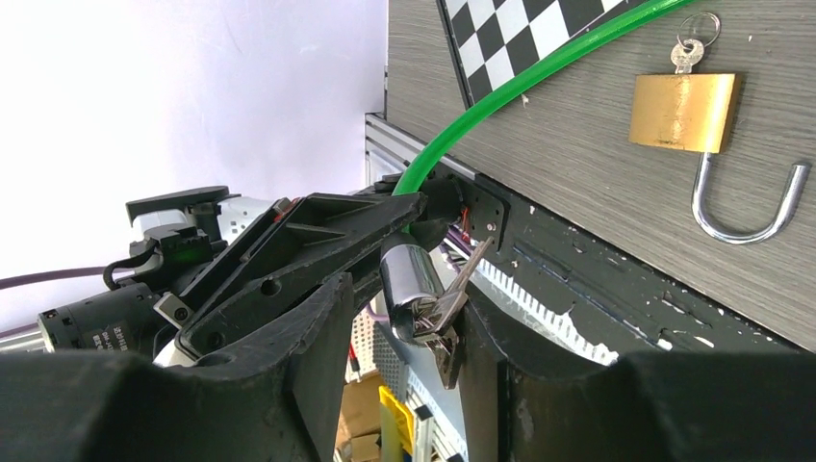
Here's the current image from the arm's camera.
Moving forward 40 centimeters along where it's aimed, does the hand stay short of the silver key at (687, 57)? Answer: no
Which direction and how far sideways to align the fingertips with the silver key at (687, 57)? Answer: right by 192 millimeters
